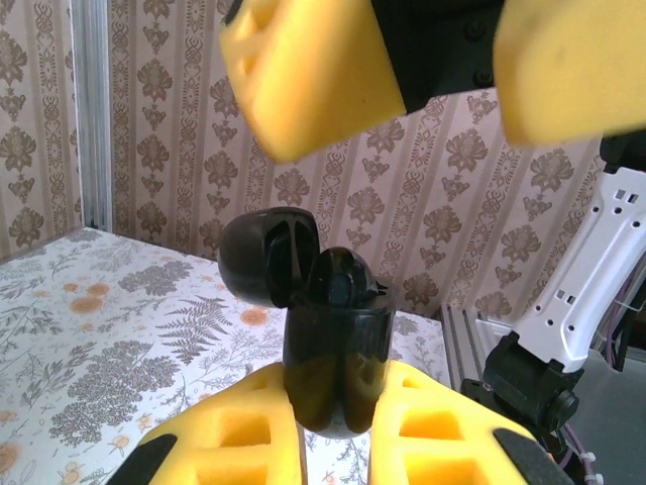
distance between the charging case at (338, 354) and the point at (231, 130)	71 cm.
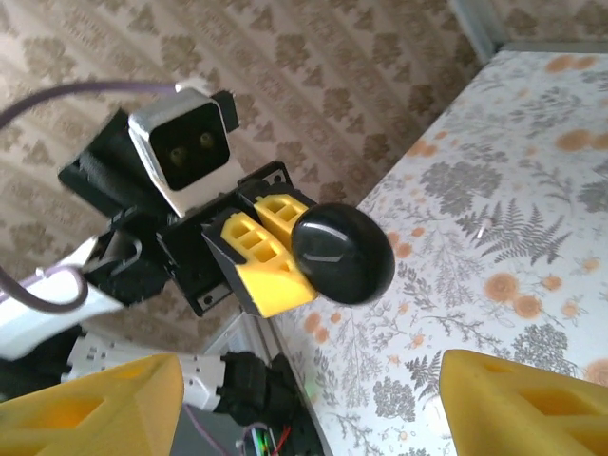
distance between the point at (452, 108) and the charging case at (343, 253)	70 cm.
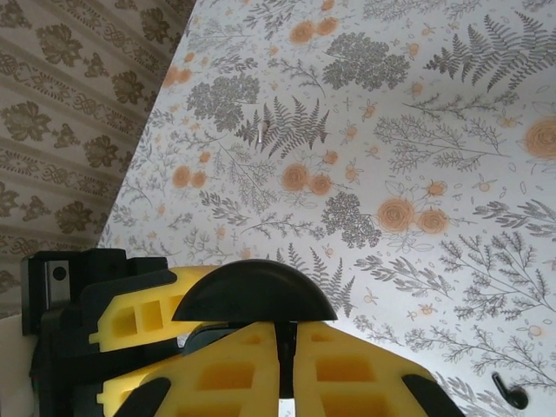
distance between the point at (231, 356) and the worktop at (417, 130)	41 cm.
